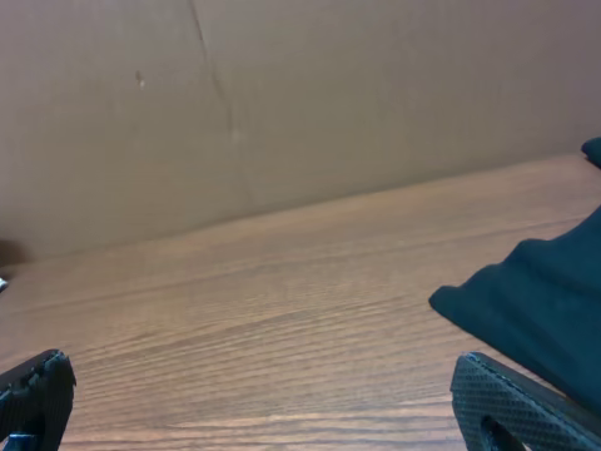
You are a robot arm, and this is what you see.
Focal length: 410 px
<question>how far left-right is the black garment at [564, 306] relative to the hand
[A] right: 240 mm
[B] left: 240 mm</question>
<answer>A</answer>
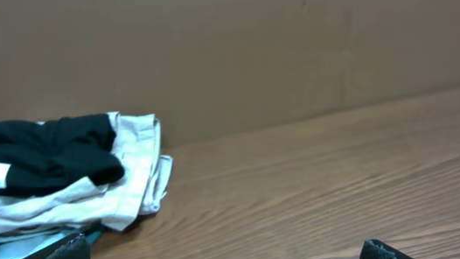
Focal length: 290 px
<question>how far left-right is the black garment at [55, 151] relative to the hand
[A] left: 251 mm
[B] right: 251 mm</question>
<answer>A</answer>
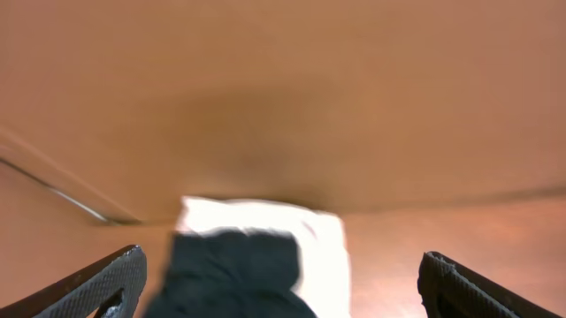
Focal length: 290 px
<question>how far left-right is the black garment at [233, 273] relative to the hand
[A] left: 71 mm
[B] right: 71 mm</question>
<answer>A</answer>
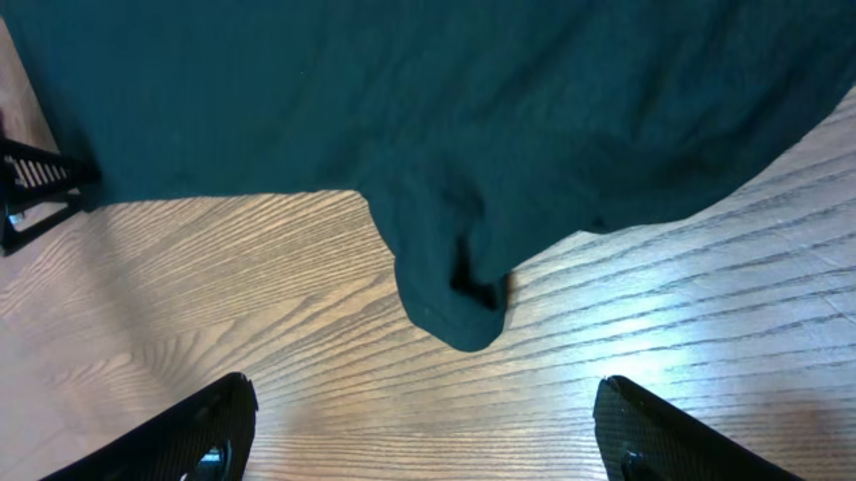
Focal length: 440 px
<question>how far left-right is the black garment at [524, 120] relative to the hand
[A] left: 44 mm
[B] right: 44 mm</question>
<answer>B</answer>
